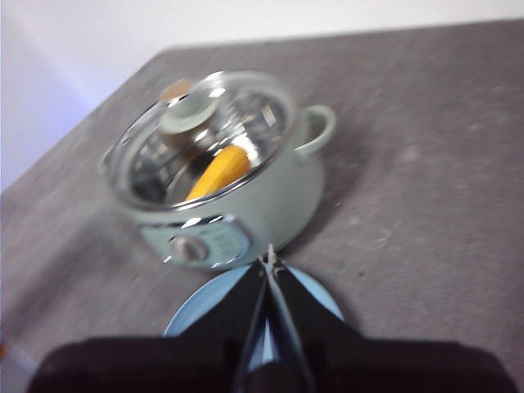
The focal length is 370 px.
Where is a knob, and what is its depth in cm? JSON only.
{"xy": [186, 247], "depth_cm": 38.1}
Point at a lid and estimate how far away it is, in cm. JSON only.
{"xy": [244, 110], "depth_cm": 50.3}
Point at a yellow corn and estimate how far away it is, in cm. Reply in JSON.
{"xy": [230, 165], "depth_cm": 46.4}
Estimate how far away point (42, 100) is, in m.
1.32
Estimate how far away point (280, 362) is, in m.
0.10
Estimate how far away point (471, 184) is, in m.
0.43
